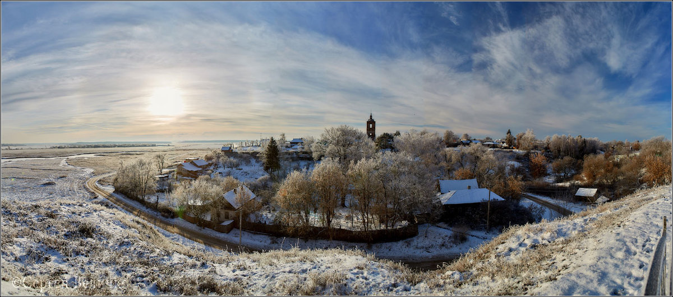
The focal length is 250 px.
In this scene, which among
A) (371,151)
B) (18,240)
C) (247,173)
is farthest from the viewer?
(247,173)

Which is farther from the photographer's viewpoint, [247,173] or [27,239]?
[247,173]

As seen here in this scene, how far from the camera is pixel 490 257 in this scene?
8.84 meters

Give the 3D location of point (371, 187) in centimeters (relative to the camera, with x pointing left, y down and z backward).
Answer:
(-336, 373, -2361)

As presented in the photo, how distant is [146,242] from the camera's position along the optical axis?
10422 mm

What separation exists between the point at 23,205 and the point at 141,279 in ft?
29.3

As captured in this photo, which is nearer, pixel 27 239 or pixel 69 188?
pixel 27 239

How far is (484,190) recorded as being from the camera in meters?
27.8

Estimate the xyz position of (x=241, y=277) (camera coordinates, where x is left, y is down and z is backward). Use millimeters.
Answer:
(2862, 3914, -7465)

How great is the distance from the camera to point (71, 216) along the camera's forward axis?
10.9 m

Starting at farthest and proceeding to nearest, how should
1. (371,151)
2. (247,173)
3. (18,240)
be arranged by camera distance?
(247,173) > (371,151) > (18,240)

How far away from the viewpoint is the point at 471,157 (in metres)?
45.6

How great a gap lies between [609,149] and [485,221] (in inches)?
3376

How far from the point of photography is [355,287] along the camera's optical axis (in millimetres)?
6672

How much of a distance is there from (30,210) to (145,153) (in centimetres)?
2188

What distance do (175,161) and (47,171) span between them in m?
30.7

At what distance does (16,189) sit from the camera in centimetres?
1095

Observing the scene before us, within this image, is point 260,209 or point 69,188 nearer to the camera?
point 69,188

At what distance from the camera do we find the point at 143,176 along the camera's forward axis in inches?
1387

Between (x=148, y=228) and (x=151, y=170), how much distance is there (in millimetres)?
26996

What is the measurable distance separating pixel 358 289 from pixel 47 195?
20.5 meters

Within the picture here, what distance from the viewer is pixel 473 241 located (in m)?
21.4

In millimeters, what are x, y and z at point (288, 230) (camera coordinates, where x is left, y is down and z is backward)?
(4541, 7780, -23344)
